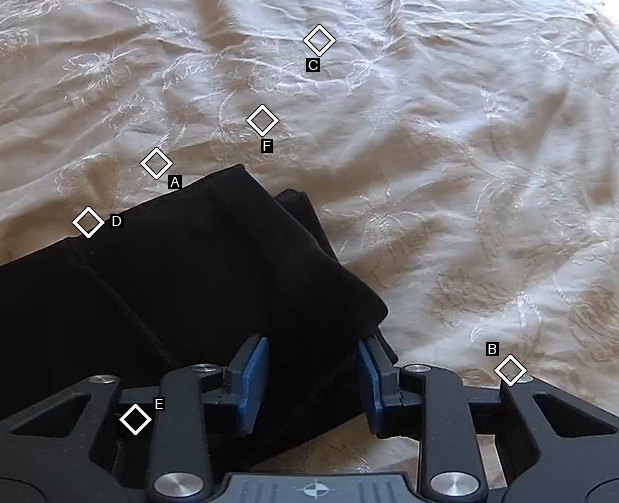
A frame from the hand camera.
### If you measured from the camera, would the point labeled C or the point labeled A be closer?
The point labeled A.

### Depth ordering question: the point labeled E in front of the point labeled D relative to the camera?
Yep.

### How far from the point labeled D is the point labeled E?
206 mm.

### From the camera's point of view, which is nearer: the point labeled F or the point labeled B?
The point labeled B.

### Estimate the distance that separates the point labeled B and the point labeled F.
228 mm.

